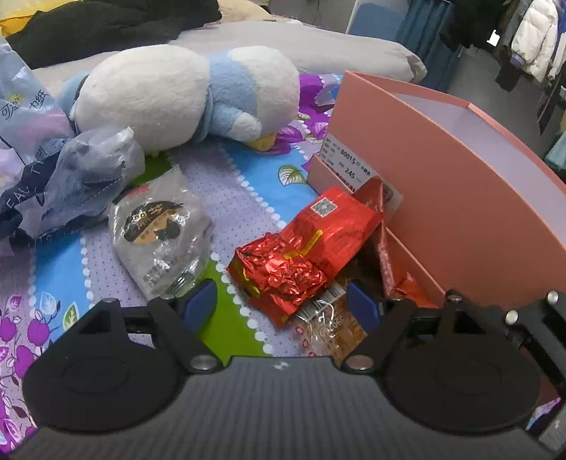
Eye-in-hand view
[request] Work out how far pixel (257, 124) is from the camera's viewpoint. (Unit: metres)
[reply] The depth is 0.233m.
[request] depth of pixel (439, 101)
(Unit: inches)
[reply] The camera is 11.3in from pixel (439, 101).
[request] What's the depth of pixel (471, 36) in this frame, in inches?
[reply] 36.8in from the camera.
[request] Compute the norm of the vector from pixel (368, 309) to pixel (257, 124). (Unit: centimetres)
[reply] Somewhere around 18.7cm.
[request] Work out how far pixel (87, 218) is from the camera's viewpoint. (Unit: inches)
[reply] Close to 6.3in.
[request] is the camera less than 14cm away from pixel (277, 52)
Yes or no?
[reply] No.
